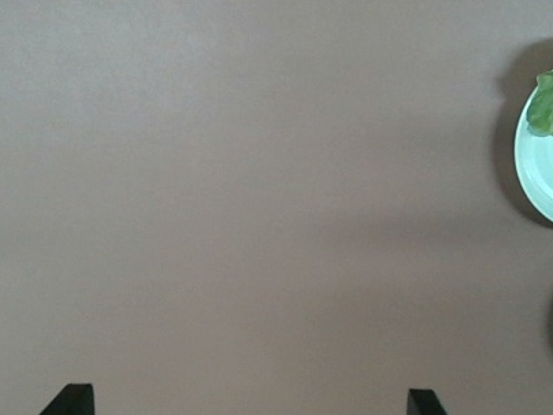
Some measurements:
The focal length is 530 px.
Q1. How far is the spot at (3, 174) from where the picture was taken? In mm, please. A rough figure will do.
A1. 582 mm.

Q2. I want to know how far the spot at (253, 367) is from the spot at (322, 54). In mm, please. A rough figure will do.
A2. 365 mm.

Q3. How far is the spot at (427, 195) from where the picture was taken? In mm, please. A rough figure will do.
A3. 579 mm.

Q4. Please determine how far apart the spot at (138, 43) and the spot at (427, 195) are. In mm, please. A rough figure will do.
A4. 346 mm.

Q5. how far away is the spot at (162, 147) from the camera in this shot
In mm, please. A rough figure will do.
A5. 572 mm.

